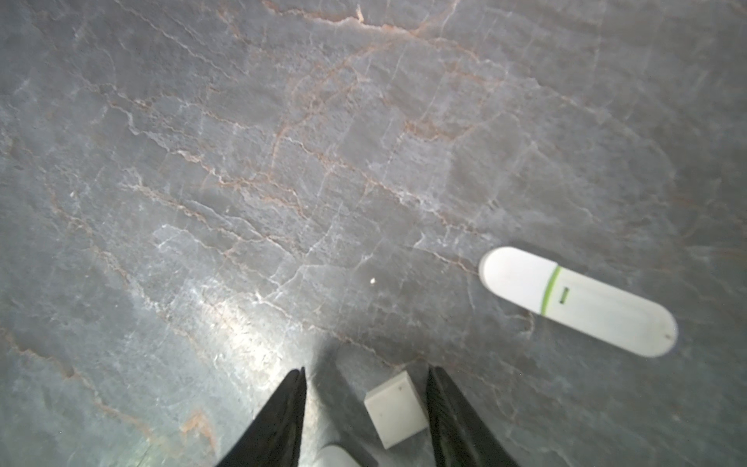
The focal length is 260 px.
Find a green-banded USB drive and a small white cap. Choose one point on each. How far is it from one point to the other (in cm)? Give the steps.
Green-banded USB drive: pixel (578, 301), depth ≈ 8.6 cm
Small white cap: pixel (396, 408), depth ≈ 9.3 cm
Offset across the image ≈ 7.0 cm
Depth offset = 9.3 - 8.6 = 0.7 cm
Total distance = √(offset across the image² + depth offset²) = √(7.0² + 0.7²) = 7.0 cm
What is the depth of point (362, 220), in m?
0.106
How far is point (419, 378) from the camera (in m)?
0.098
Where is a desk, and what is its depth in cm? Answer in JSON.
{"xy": [283, 182], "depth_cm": 11.3}
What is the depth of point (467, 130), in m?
0.103
